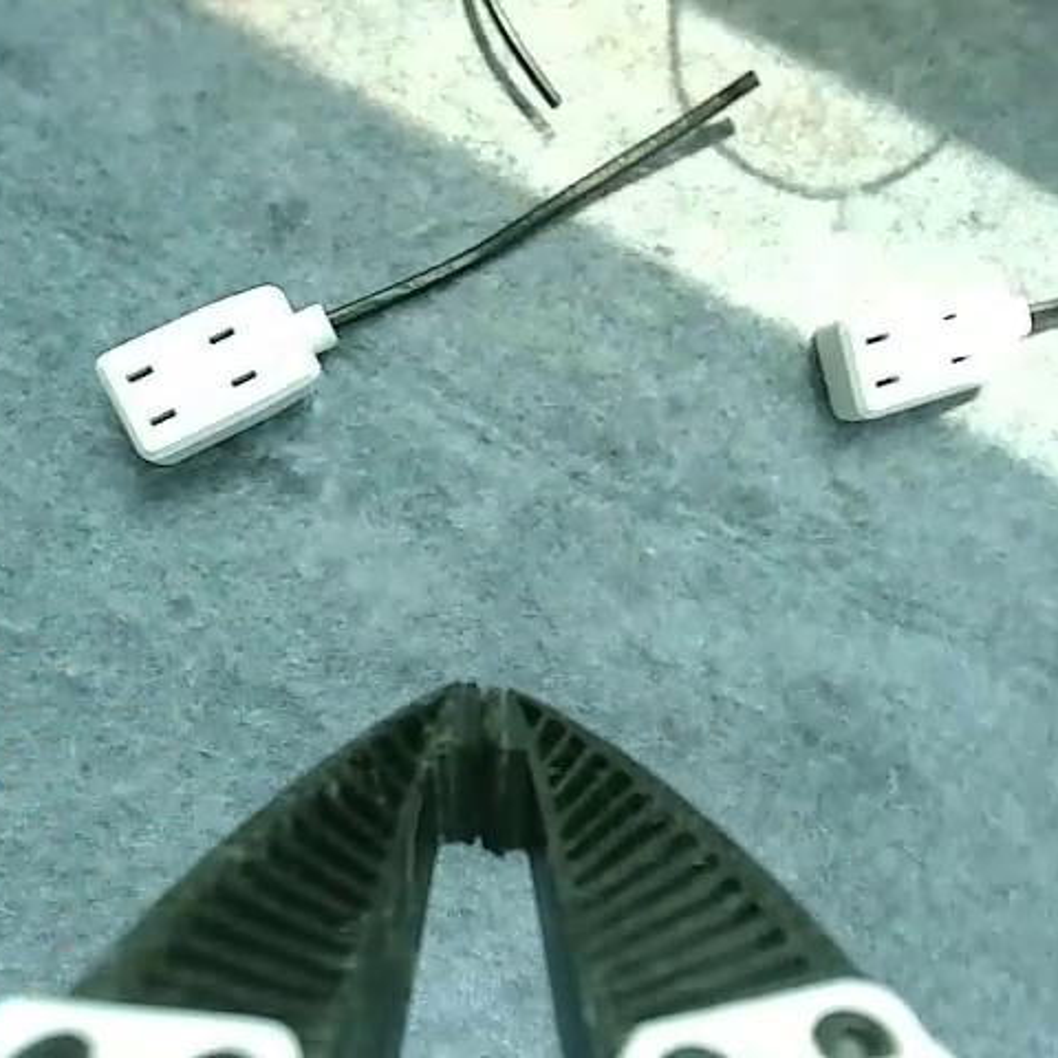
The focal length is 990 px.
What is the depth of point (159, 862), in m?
0.271
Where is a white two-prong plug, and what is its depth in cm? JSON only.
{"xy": [228, 364], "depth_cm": 25.2}
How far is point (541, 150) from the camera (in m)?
0.281
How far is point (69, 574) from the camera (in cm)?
26.8
